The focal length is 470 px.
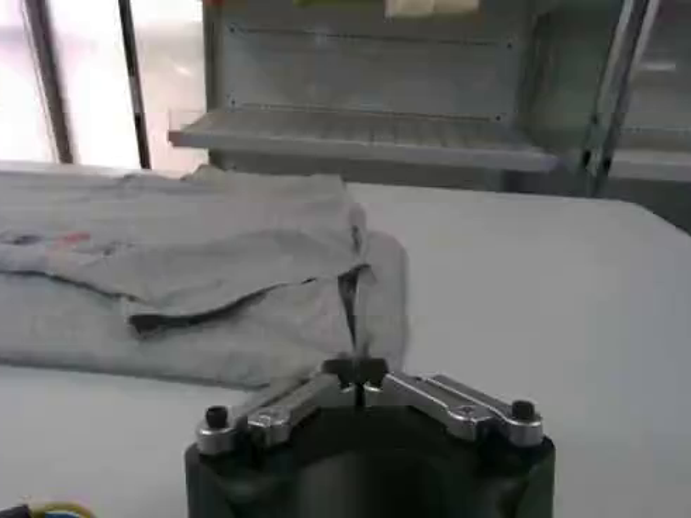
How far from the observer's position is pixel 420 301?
13.03 inches

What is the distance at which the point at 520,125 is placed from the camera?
52.94 inches

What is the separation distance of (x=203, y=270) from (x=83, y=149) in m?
1.756

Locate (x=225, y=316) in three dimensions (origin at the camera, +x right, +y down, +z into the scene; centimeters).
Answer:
(-7.7, 3.6, 29.8)

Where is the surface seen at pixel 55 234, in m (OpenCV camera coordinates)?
(-0.251, -0.021, 0.400)

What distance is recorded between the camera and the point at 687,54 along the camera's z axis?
49.67 inches

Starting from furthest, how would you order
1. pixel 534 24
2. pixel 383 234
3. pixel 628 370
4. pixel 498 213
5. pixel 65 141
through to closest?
1. pixel 65 141
2. pixel 534 24
3. pixel 498 213
4. pixel 383 234
5. pixel 628 370

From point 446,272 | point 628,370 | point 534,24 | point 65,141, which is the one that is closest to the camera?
point 628,370

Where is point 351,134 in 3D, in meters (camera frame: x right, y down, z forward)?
(0.014, -0.306, 1.154)

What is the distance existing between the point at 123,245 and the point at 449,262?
0.888ft

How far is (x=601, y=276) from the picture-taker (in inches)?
14.99

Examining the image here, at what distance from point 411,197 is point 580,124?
64.9 cm

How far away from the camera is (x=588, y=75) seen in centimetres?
96.9

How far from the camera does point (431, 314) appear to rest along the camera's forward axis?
315 millimetres

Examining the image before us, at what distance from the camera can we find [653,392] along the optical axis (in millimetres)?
253

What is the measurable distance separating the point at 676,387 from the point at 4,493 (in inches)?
12.96

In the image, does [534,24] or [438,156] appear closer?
[438,156]

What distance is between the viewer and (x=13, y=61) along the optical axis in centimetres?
170.1

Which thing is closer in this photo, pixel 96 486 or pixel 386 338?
pixel 96 486

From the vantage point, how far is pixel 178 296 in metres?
0.312

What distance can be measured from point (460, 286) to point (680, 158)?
109.1 centimetres

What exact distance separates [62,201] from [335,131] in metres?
0.780

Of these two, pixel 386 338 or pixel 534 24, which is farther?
pixel 534 24
